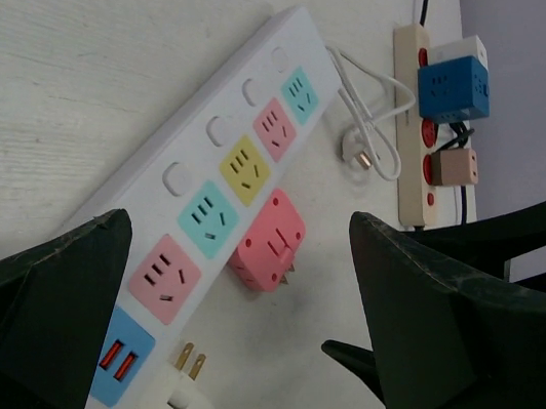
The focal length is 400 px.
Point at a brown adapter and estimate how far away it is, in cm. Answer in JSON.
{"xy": [453, 165], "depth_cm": 45.6}
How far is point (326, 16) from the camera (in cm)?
39.4
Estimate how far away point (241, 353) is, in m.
0.279
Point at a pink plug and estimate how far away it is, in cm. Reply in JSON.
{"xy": [264, 255], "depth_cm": 27.9}
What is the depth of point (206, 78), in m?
0.275
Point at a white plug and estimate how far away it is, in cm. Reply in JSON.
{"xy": [172, 396], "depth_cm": 22.2}
